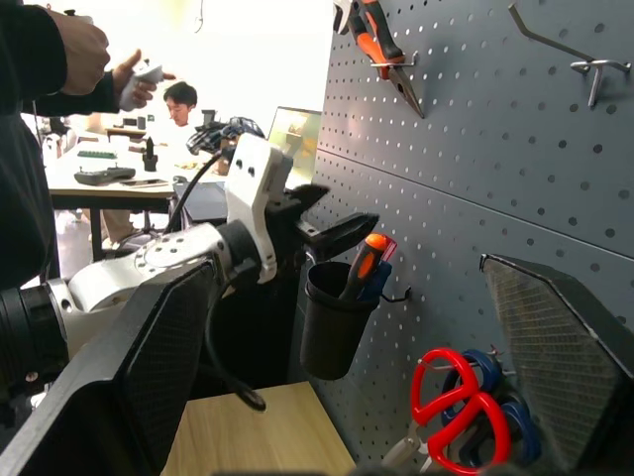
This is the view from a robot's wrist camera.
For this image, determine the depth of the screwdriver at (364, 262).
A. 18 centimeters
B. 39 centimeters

B.

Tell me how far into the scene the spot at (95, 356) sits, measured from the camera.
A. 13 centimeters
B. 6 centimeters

B.

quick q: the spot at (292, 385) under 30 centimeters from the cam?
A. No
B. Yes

A.

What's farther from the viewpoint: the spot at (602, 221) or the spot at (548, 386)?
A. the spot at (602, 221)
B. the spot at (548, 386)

A.

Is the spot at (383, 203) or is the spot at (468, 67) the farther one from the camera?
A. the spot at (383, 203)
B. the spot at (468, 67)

A.

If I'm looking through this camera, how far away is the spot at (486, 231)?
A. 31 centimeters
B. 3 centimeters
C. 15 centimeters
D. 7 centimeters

A.

